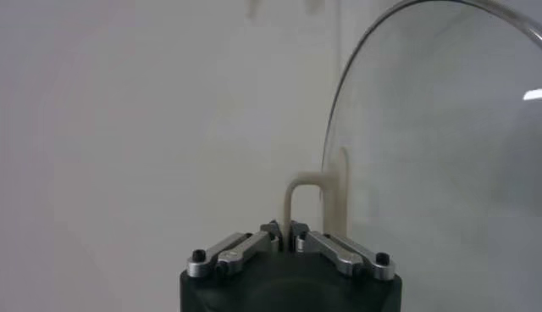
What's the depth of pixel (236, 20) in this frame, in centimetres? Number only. 53.7
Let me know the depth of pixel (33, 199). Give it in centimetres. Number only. 53.0
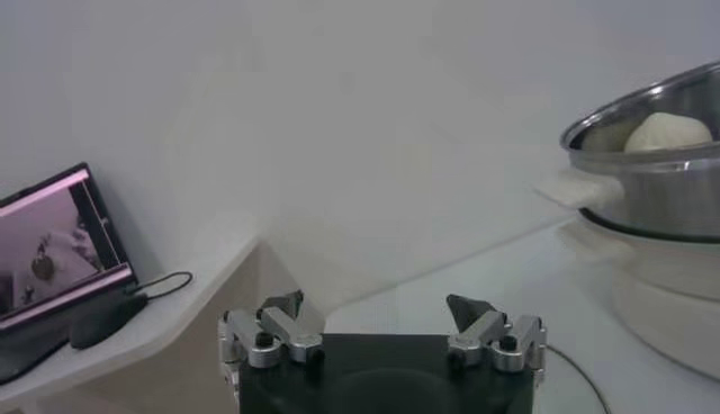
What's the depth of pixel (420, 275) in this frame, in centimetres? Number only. 71.9
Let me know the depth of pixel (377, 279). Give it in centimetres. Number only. 72.7
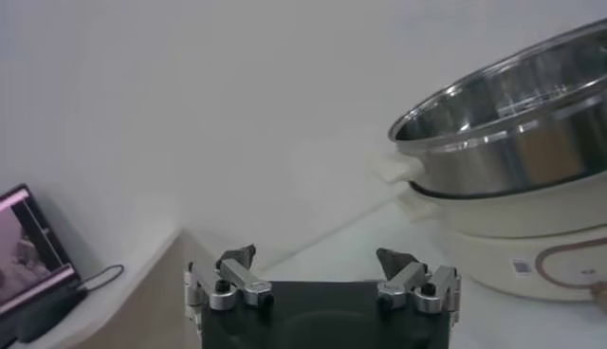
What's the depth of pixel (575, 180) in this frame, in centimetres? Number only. 26.6
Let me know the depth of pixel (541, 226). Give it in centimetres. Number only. 30.3
